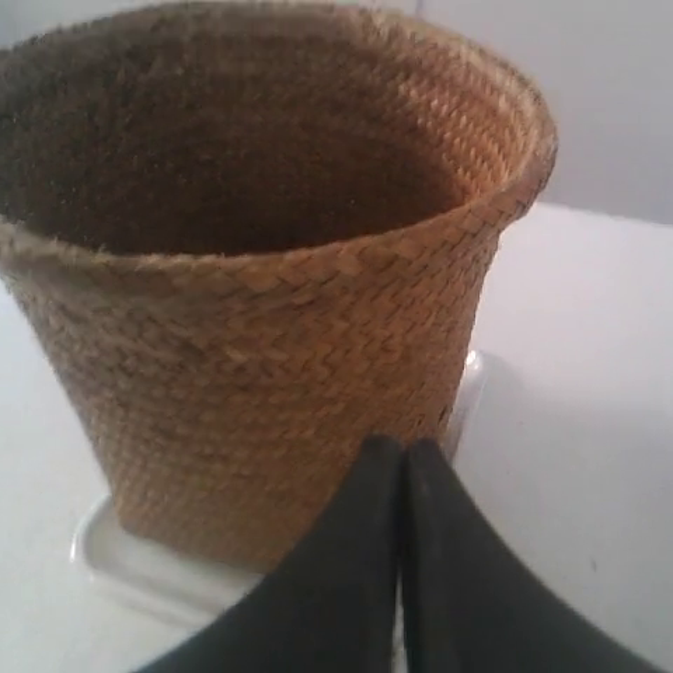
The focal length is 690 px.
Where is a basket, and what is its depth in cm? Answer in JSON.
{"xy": [248, 307], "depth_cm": 21.9}
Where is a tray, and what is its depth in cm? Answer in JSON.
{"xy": [136, 561], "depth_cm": 39.1}
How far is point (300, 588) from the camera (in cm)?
7.3
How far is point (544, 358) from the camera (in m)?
0.542
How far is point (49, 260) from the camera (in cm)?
21.5
